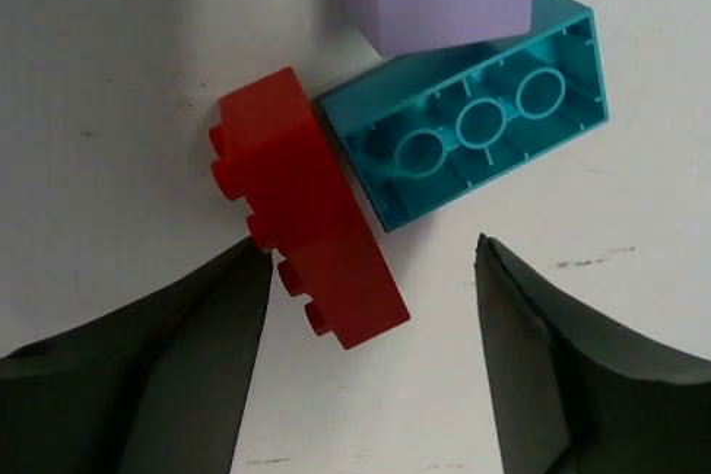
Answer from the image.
Q: Passing an item from the spot of the light blue lego at (x=432, y=124) to the spot of the small red lego at (x=276, y=162), which image direction does it move: left or right?
(1) right
(2) left
A: (2) left
Q: Approaching the small red lego at (x=276, y=162) to sweep it over to the light blue lego at (x=432, y=124): come at it from the right or left, in camera terms?
(1) left
(2) right
A: (1) left
